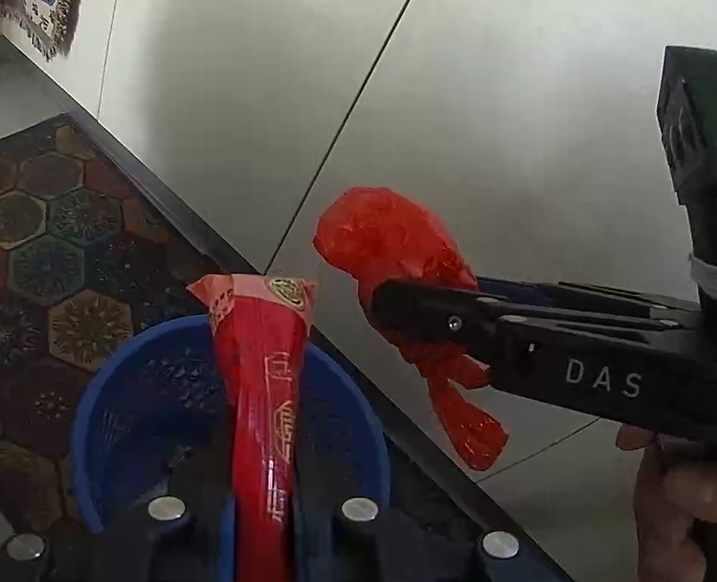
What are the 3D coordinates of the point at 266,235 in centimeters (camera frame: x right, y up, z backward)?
(-12.0, 7.3, -59.2)

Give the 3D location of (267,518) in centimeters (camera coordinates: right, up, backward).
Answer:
(-1.6, -4.5, -8.1)

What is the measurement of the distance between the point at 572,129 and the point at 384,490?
34.1 centimetres

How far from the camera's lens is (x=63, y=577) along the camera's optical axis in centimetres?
5.4

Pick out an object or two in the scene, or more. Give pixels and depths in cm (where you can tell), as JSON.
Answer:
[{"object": "long red snack wrapper", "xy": [265, 416], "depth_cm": 9.6}, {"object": "red bag", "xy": [381, 245], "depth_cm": 18.4}, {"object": "blue mesh basket", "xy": [149, 401]}]

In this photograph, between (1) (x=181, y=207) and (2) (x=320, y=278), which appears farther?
(1) (x=181, y=207)

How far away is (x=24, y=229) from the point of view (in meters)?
0.580

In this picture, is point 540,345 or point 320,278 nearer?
point 540,345

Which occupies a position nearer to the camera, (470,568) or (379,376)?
(470,568)

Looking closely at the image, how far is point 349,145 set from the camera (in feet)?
1.513

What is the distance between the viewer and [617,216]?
361 millimetres

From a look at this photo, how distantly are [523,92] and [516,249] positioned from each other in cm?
14.8

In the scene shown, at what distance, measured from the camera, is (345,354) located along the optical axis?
0.626 m

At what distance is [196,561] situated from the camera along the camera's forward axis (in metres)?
0.064

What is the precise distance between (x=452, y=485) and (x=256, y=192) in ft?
1.649

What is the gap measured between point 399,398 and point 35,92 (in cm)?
96.7

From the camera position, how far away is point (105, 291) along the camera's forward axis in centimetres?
60.2

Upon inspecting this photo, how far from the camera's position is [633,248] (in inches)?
14.34
